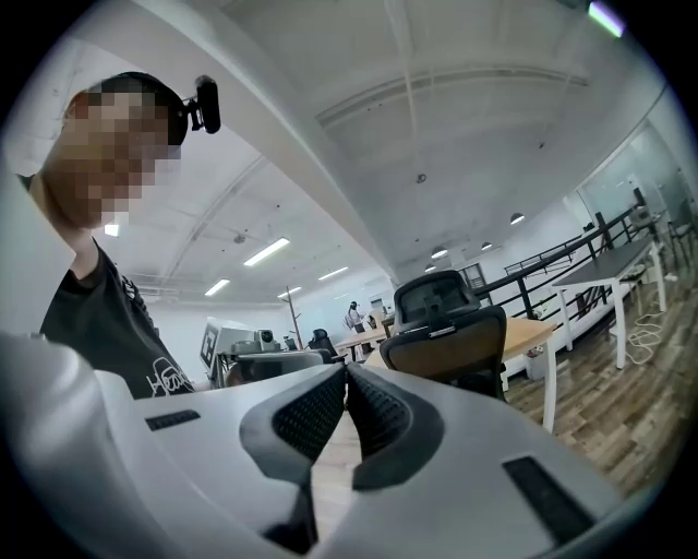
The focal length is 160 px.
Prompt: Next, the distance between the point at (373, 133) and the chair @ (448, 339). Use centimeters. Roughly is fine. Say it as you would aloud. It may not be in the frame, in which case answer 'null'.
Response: Two hundred seventy-one centimetres

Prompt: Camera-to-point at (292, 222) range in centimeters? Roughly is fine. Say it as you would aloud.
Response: Three hundred fifty-seven centimetres

